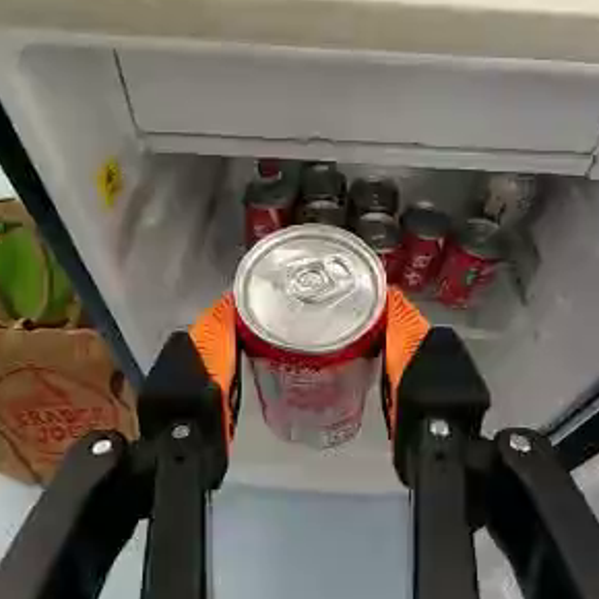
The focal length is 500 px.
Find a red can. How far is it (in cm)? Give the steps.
Pixel: (426, 224)
Opposite edges: (421, 289), (427, 202)
Span in the image = √((427 - 421)² + (289 - 202)²) = 87 px
Actual span ≈ 9.7 cm
Depth = focal length · actual span / span in the image = 500 · 9.7 / 87 = 55.7 cm
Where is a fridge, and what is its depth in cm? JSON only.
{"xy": [436, 3], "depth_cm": 19.6}
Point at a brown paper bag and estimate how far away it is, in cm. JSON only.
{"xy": [19, 393], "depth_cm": 67.4}
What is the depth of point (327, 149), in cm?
36.4
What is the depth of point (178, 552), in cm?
9.8
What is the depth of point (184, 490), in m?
0.111
